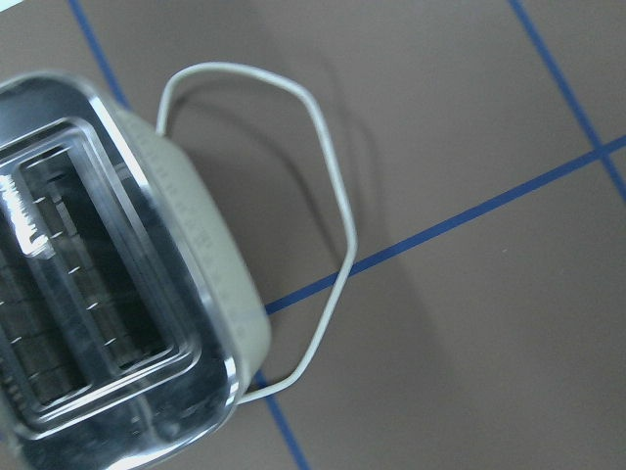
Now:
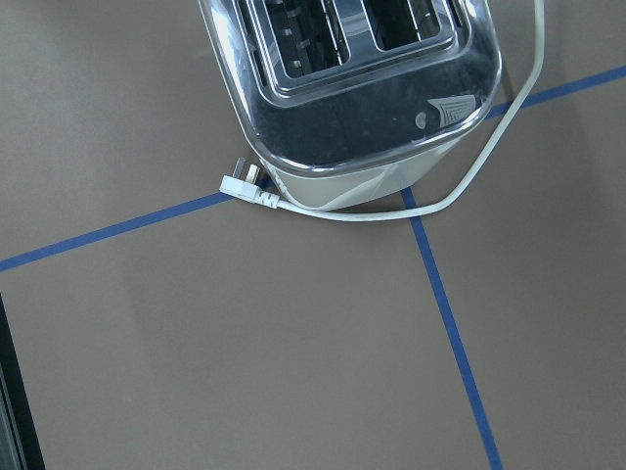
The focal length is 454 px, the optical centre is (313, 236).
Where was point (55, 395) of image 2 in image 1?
out of view
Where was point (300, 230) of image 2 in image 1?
hidden
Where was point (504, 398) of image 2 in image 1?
out of view
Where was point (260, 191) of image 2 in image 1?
hidden
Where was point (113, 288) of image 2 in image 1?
hidden
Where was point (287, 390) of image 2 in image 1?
out of view
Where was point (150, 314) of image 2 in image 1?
hidden
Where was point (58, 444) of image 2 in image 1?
out of view
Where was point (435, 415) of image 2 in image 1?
out of view
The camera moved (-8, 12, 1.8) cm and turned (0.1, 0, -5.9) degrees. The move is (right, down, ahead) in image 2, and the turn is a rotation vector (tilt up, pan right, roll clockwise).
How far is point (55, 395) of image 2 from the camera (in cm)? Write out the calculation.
Same point in image 1: out of view, so can't triangulate
Depth by eye ≈ 42.4 cm
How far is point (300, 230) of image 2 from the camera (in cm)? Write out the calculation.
Same point in image 1: hidden, so can't triangulate
Depth by eye ≈ 42.9 cm
